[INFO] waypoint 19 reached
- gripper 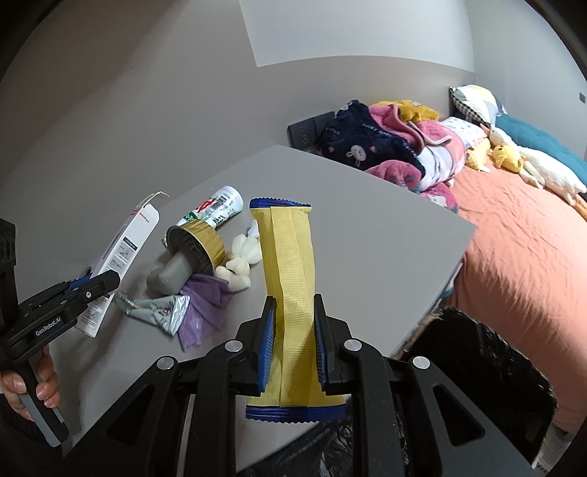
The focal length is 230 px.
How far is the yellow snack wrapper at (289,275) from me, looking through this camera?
0.115m, roughly.
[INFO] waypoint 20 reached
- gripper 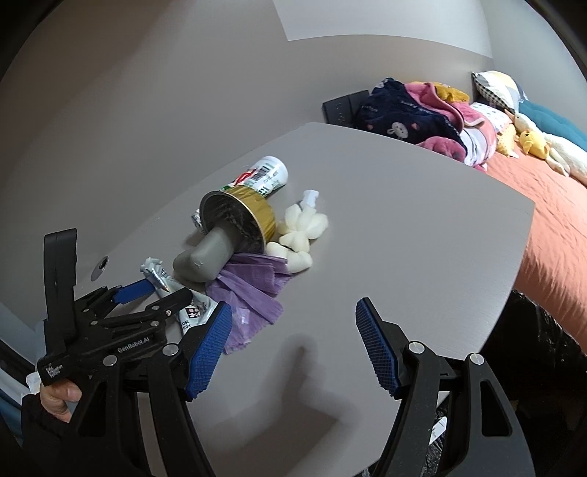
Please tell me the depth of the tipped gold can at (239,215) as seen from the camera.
Maybe 0.201m.
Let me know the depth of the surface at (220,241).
0.204m, roughly.
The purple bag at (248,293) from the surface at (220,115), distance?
I get 0.366m.
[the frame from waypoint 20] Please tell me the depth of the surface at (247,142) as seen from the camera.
About 0.439m.
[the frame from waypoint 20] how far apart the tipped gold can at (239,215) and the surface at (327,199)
Estimated: 0.113m.
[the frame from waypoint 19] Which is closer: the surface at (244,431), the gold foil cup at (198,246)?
The closer one is the surface at (244,431).
